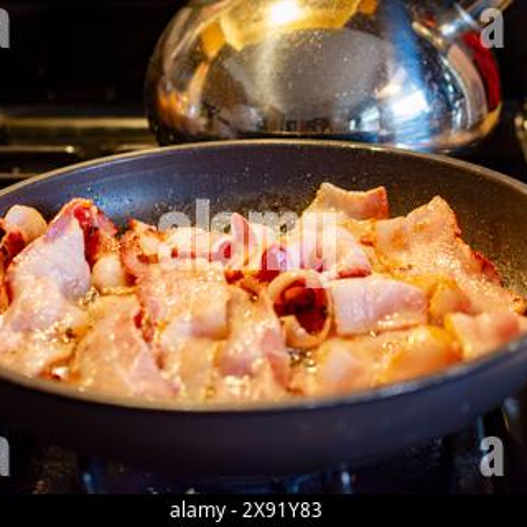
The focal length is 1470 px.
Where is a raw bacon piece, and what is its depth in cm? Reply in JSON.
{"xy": [377, 359], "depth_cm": 63.4}
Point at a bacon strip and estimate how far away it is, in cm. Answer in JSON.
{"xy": [442, 256], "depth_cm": 70.5}
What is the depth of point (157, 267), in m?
0.703
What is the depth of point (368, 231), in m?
0.730
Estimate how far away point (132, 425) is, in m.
0.540
